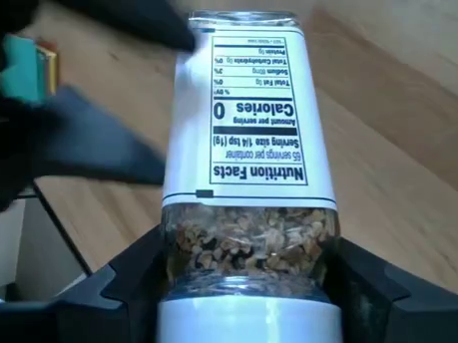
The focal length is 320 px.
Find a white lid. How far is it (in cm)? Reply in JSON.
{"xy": [228, 325], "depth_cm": 6.3}
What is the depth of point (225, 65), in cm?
9.5
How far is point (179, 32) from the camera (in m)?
0.09
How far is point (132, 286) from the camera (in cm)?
6.4
